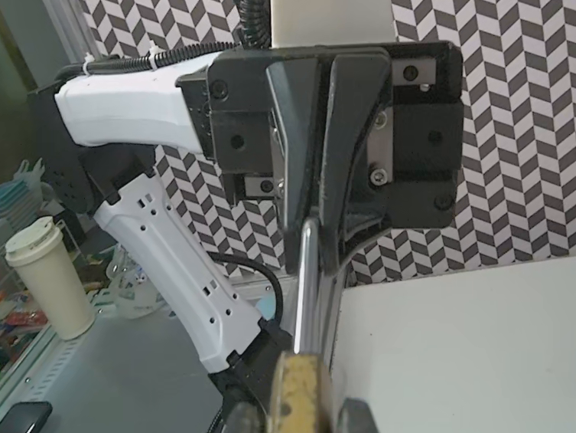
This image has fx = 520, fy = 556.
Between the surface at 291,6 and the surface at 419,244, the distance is 66.5 centimeters.
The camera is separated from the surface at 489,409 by 56.5 centimeters.
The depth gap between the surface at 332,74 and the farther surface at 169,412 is 52.7 centimeters.
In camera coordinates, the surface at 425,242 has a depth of 80.7 centimeters.
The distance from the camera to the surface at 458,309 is 68.8 centimeters.
